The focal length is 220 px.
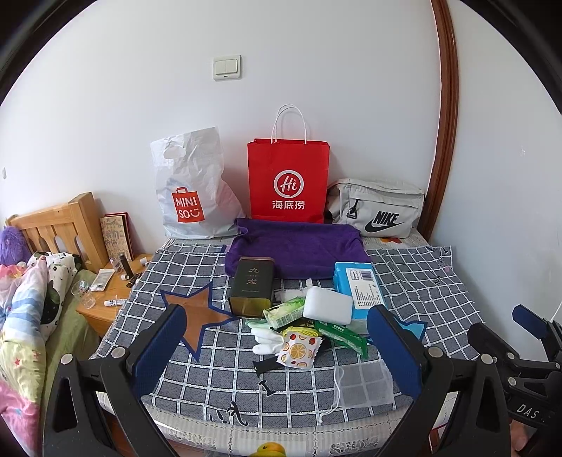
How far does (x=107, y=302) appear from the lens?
0.580 m

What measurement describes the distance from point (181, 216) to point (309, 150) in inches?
15.78

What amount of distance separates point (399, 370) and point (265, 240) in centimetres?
57.3

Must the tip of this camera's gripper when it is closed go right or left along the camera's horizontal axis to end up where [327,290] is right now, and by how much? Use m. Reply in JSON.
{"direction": "right", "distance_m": 0.083}

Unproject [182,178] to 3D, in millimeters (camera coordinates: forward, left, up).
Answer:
(491, 240, 168)

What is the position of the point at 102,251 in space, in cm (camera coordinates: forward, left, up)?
(75.0, 79.9, -3.2)

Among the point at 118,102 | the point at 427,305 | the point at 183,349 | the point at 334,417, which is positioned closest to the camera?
the point at 334,417

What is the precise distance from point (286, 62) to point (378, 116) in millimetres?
356

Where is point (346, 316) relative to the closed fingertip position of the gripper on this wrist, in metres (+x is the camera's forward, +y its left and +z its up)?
(0.208, -0.118, -0.087)

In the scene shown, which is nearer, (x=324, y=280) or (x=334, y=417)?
(x=334, y=417)

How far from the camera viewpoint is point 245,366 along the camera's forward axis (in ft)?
1.056

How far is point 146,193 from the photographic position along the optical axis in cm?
71.6

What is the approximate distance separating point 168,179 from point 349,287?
1.667ft

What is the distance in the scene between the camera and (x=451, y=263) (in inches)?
23.03

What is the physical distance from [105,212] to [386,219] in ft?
3.742

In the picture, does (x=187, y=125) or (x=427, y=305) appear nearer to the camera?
(x=427, y=305)

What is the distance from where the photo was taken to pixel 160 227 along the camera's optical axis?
801 mm

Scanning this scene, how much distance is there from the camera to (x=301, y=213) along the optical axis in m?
0.653

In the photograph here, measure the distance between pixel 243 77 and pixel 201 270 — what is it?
590mm

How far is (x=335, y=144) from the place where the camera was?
0.649 m

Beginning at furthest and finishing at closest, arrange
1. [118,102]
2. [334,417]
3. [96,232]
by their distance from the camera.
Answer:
[96,232] > [118,102] > [334,417]

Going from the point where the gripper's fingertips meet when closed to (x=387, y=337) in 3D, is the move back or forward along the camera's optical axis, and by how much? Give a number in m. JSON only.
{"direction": "back", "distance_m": 0.046}

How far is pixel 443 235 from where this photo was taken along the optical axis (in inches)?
27.17

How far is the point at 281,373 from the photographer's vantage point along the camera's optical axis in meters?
0.313

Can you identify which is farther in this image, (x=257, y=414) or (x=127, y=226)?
(x=127, y=226)

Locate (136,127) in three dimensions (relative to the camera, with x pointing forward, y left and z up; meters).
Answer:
(0.571, 0.508, 0.422)

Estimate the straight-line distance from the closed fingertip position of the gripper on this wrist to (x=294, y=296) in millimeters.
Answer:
322
